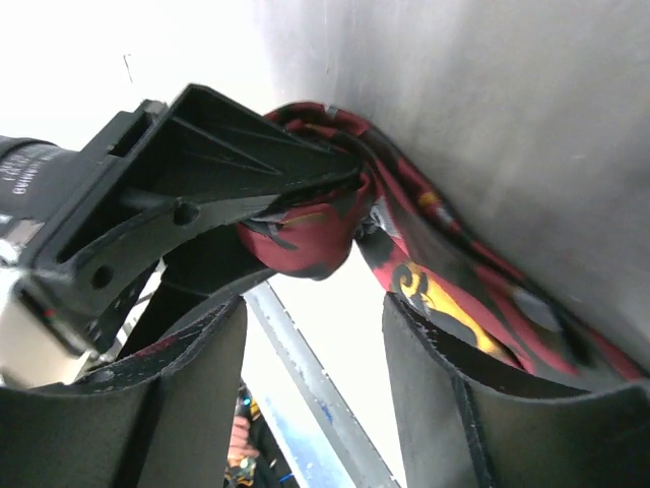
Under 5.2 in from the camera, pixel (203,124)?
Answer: No.
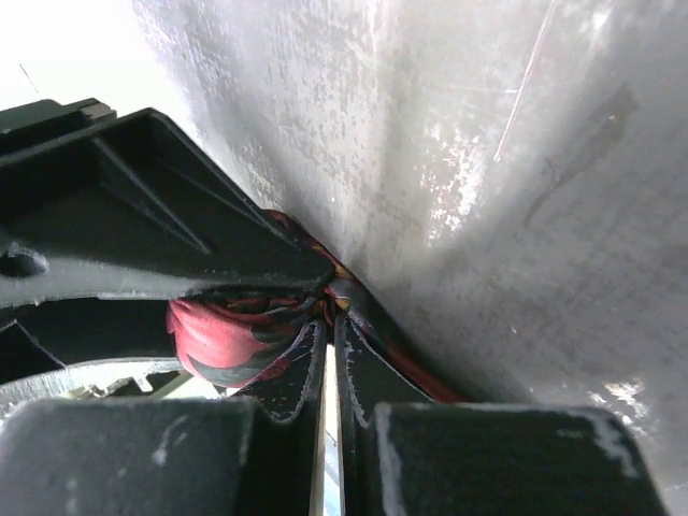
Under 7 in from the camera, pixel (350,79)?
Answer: Yes.
